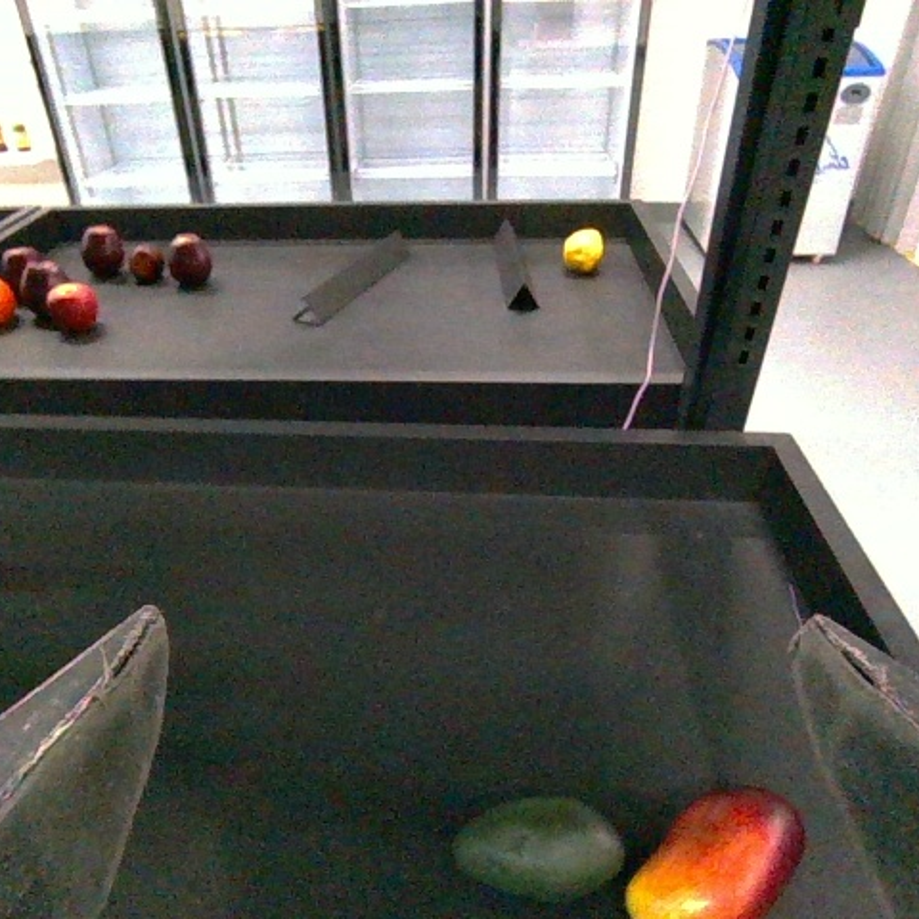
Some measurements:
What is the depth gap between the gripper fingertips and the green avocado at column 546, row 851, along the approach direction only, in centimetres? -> Looks like 19.6 cm.
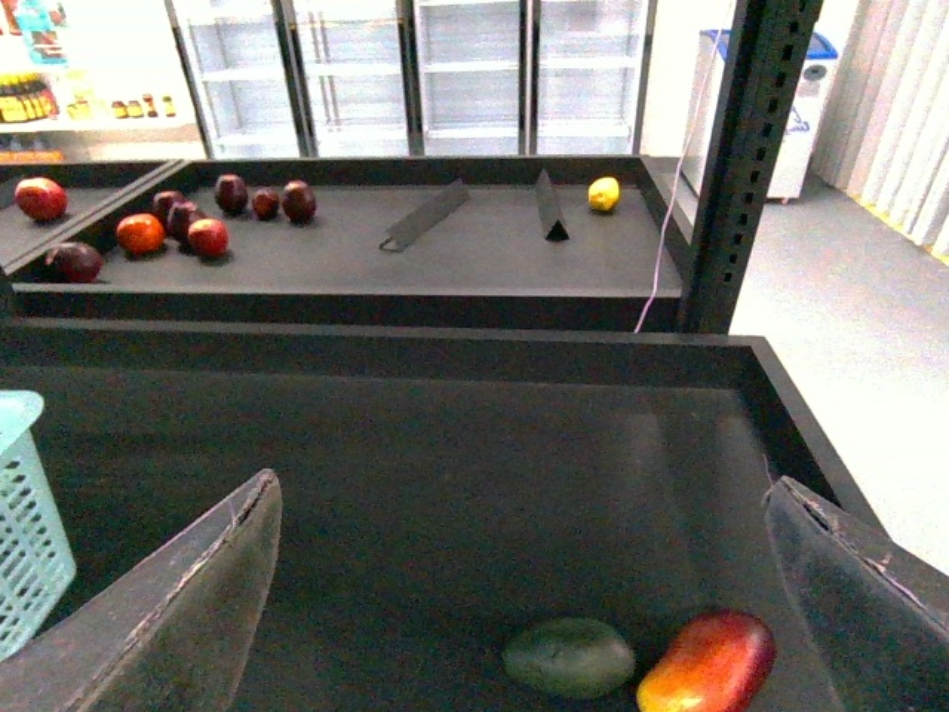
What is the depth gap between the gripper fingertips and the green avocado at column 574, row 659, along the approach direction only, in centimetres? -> Looks like 19.6 cm.
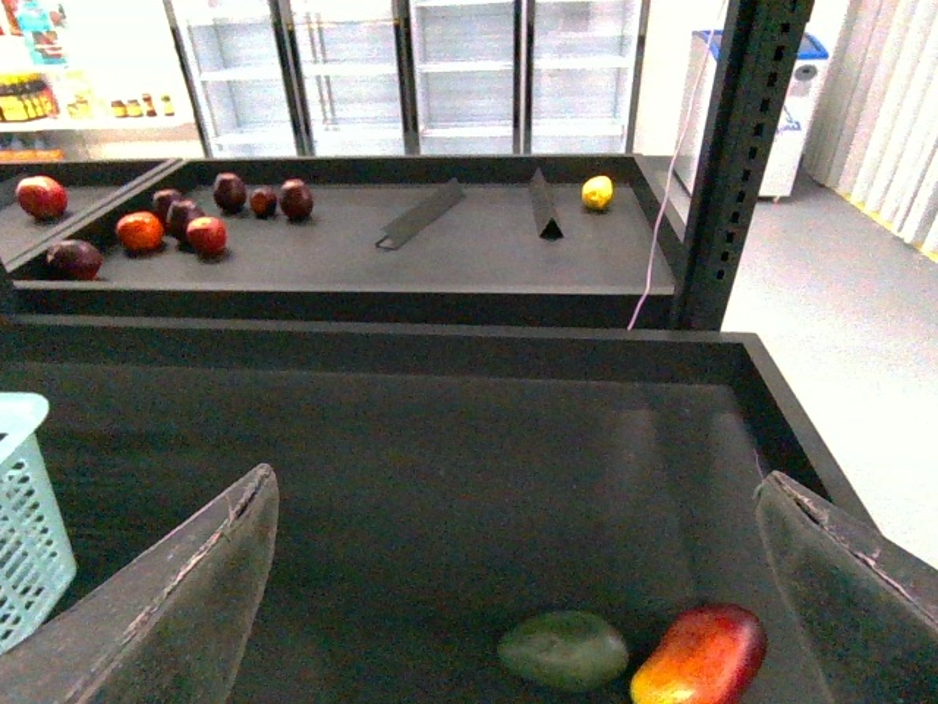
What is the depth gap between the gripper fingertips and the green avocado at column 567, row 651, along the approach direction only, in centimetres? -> Looks like 19.6 cm.
